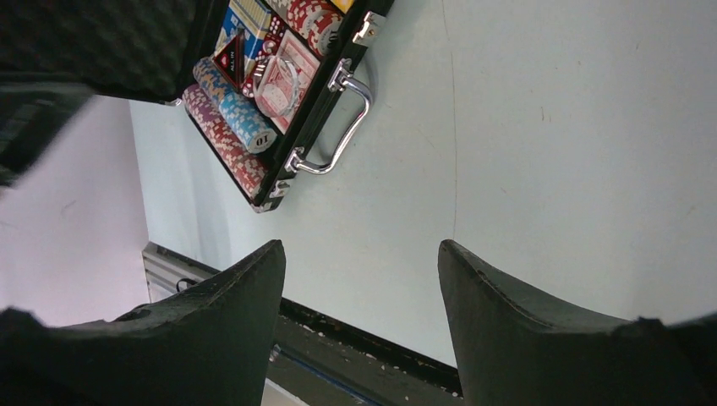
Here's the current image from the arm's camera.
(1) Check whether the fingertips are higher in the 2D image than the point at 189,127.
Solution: No.
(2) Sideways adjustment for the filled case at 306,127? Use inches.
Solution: It comes to 2.1 inches left.
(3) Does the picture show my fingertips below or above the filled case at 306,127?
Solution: The fingertips appear below the filled case at 306,127 in the picture.
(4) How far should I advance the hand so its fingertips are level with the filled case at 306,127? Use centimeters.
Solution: It's 21.0 centimeters.
